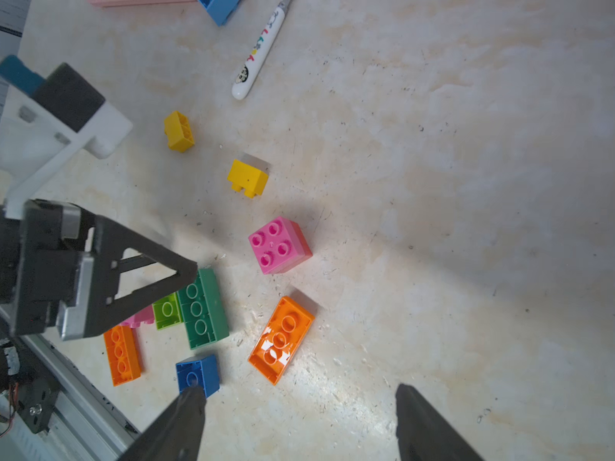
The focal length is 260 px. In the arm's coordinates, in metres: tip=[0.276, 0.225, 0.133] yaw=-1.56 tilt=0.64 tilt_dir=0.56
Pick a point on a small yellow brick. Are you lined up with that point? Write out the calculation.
Small yellow brick: pixel (248, 177)
Where the gripper would land if it went straight down: (355, 323)
Gap right in the image: about -0.092 m
Gap up in the image: about 0.115 m
Image right, in the arm's axes = (cos(yaw), sin(yaw)) = (cos(-1.56), sin(-1.56)) = (0.011, -1.000)
Image up, in the arm's axes = (-sin(yaw), cos(yaw)) = (1.000, 0.011)
Move = gap right * image right + gap up * image up = -0.092 * (0.011, -1.000) + 0.115 * (1.000, 0.011) = (0.114, 0.093) m
New position = tip + move = (0.276, 0.225) + (0.114, 0.093) = (0.390, 0.318) m
Length of the move = sqrt(0.114^2 + 0.093^2) = 0.147 m
Lined up (within 0.02 m)? 0.147 >= 0.02, so no
